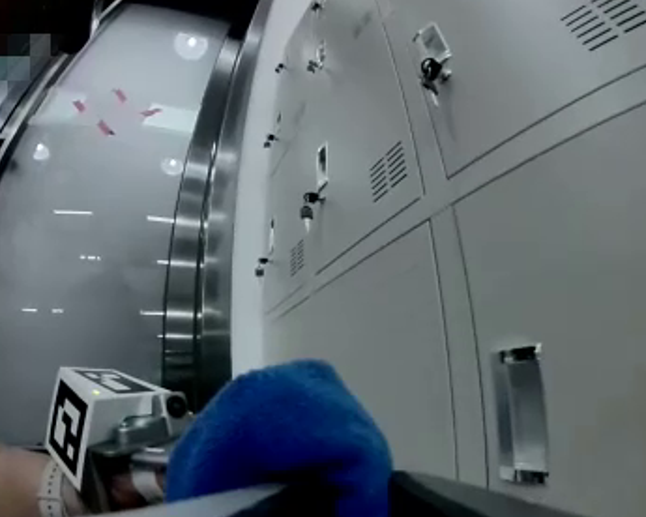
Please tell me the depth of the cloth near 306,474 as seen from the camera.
About 2.9in from the camera.

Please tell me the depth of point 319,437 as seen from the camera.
About 3.0in from the camera.

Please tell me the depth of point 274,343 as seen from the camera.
About 25.9in from the camera.

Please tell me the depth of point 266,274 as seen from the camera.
About 31.2in from the camera.

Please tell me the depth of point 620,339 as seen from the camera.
About 4.5in from the camera.

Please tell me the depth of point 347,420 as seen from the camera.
About 3.2in from the camera.

